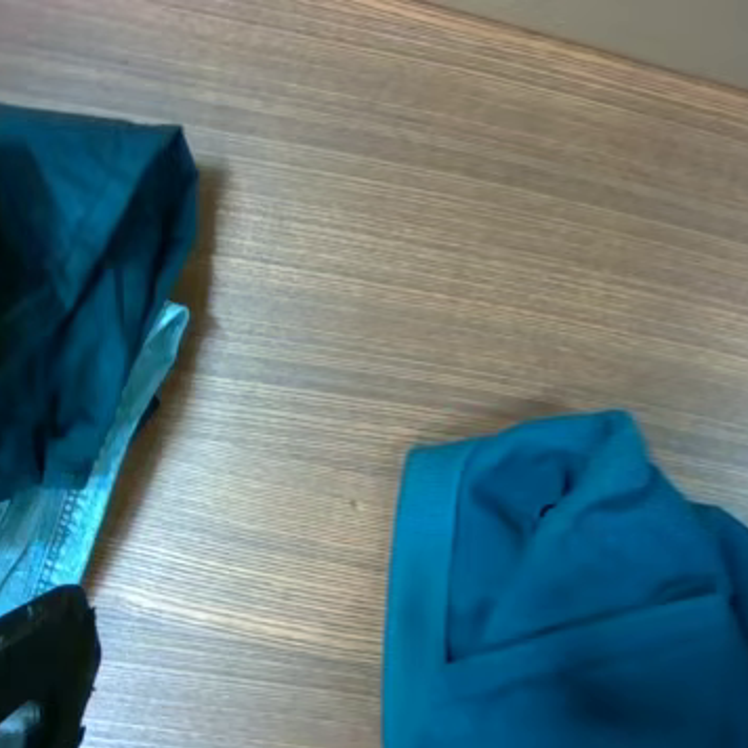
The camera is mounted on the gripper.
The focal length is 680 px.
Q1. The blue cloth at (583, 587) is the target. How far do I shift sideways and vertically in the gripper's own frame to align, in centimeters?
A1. right: 8.1 / down: 18.5

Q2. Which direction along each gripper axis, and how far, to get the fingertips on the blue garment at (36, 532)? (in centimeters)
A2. left: 19.6 / down: 14.5 / forward: 19.8

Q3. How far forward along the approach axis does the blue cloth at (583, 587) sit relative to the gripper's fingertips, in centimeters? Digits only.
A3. 20.5

